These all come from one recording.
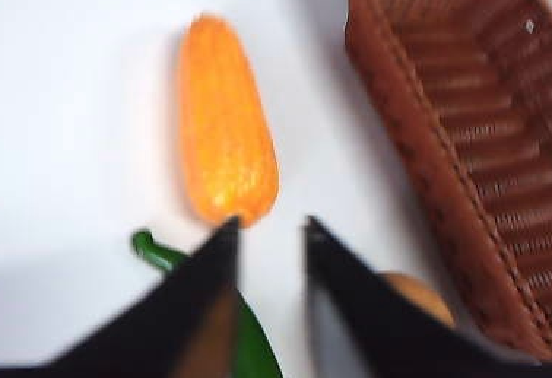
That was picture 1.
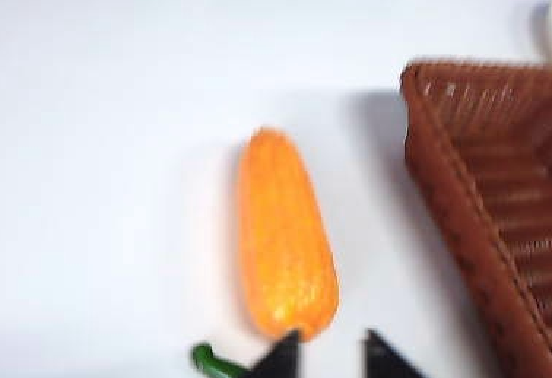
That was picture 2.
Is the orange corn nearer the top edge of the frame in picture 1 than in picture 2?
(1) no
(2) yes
2

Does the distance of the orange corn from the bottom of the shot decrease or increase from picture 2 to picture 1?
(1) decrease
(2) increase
2

